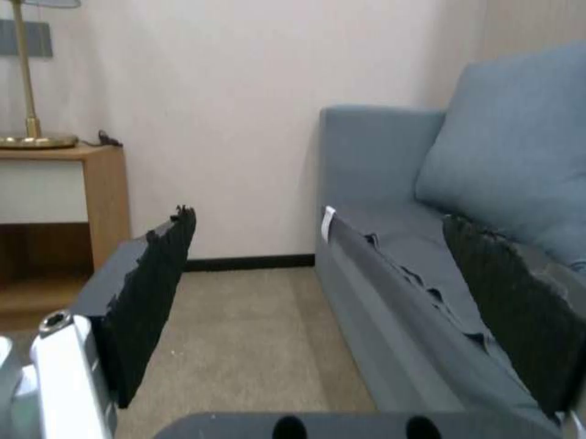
1. Estimate the real-world distance between the spot at pixel 458,156 and the spot at pixel 279,80.
Measured in 3D, the distance from the spot at pixel 458,156 to the spot at pixel 279,80 is 743 millimeters.
2. Estimate how far from the lens the spot at pixel 136,222 is.
In camera coordinates, the spot at pixel 136,222 has a depth of 1275 millimeters.
3. what depth is the spot at pixel 26,297 at
Seen from the camera, the spot at pixel 26,297 lies at a depth of 989 millimeters.
4. what's the real distance the spot at pixel 290,297 to the spot at pixel 136,222
Measured point to point, the spot at pixel 290,297 and the spot at pixel 136,222 are 705 millimeters apart.
5. Tell me the depth offset from the spot at pixel 458,156 to the spot at pixel 290,297.
The offset in depth of the spot at pixel 290,297 relative to the spot at pixel 458,156 is 194 millimeters.
